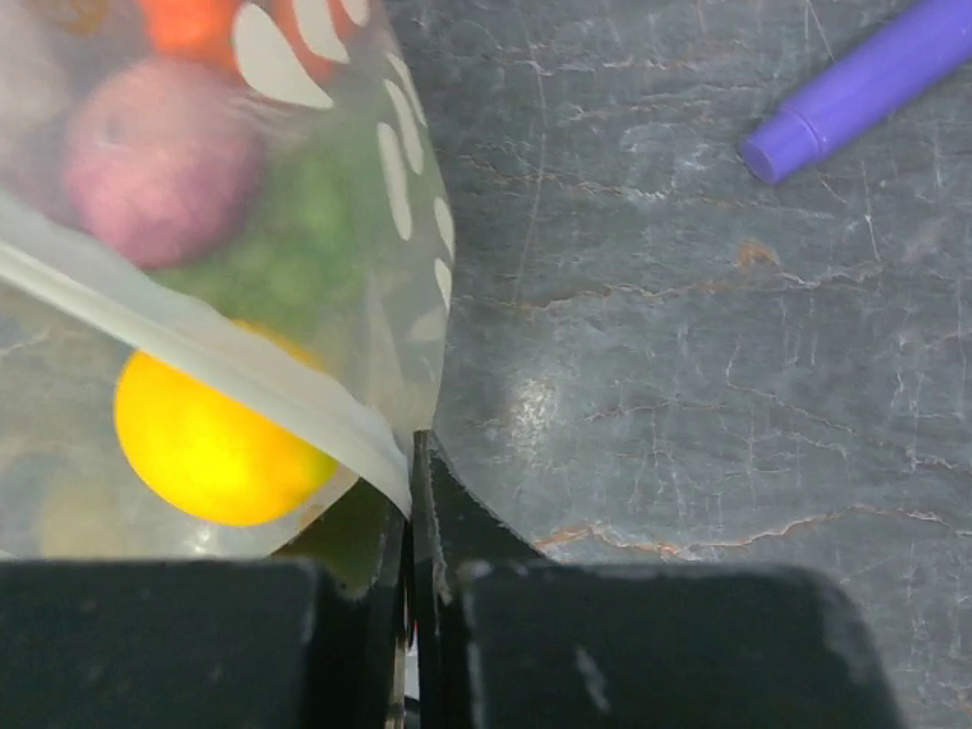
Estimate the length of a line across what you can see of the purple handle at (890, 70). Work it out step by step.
Real size ≈ 3.0 cm
Edge pixels: (870, 40), (910, 99)
Size in pixels = sqrt((910 - 870)^2 + (99 - 40)^2) = 71 px
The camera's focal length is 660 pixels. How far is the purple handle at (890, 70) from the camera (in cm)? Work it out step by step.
Distance from the camera = focal length * real size / size in pixels = 660 * 3.0 / 71 = 27.9 cm
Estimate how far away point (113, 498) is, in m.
0.35
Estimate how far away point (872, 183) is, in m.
0.30
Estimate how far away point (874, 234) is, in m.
0.30
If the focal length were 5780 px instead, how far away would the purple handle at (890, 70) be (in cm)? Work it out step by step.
Distance from the camera = focal length * real size / size in pixels = 5780 * 3.0 / 71 = 244.2 cm
